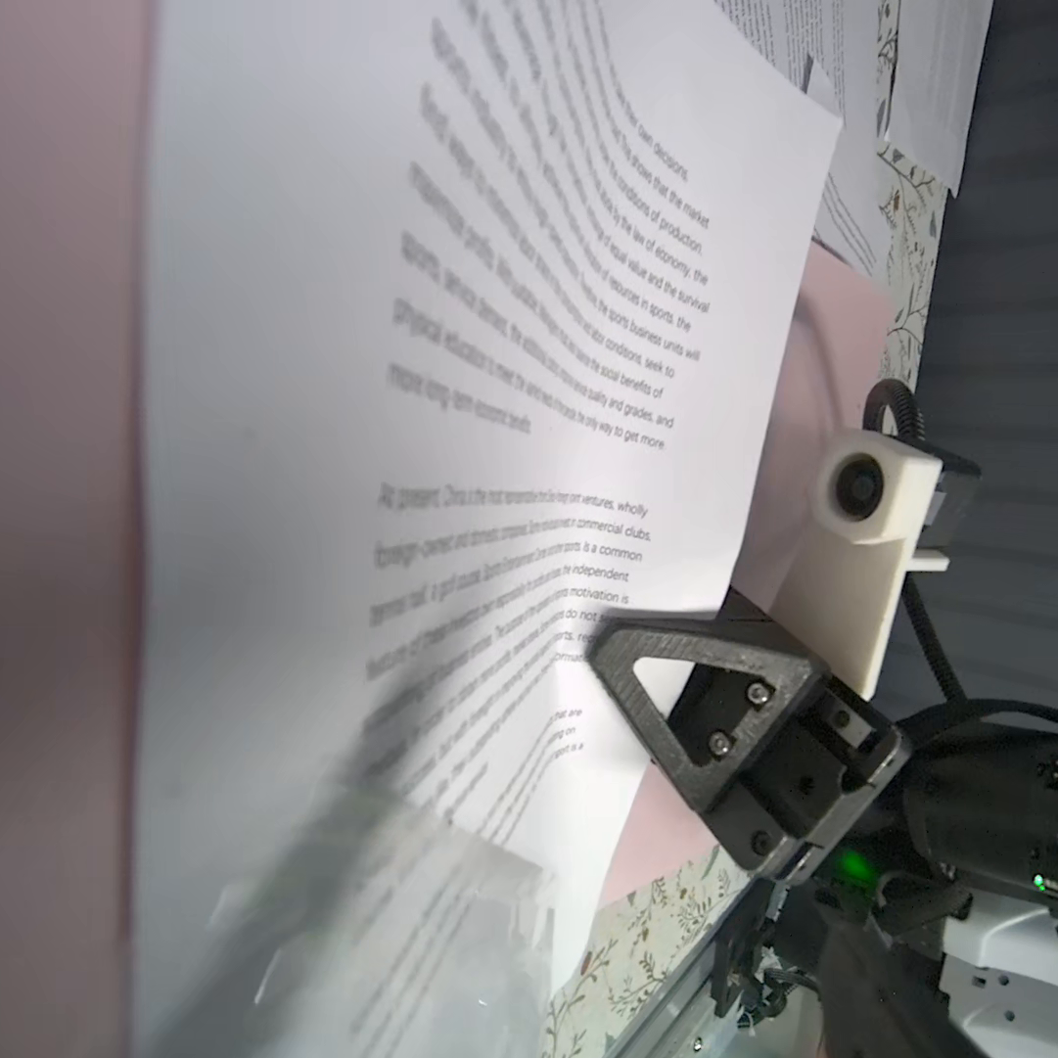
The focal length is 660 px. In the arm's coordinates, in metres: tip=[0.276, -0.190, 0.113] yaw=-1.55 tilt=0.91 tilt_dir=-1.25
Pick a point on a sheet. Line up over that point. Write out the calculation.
Sheet: pixel (475, 254)
Spot straight below the gripper: (215, 753)
Offset right in the picture ≈ 0.014 m
Offset up in the picture ≈ 0.094 m
Picture right, in the arm's axes = (cos(yaw), sin(yaw)) = (cos(-1.55), sin(-1.55)) = (0.021, -1.000)
Picture up, in the arm's axes = (-sin(yaw), cos(yaw)) = (1.000, 0.021)
Move = offset right × picture right + offset up × picture up = 0.014 × (0.021, -1.000) + 0.094 × (1.000, 0.021) = (0.094, -0.012) m
Goal = tip + move = (0.276, -0.190) + (0.094, -0.012) = (0.370, -0.202) m
Distance to move = √(0.094² + (-0.012)²) = 0.095 m
Lined up to begin with (within 0.02 m)? 0.095 ≥ 0.02, so no
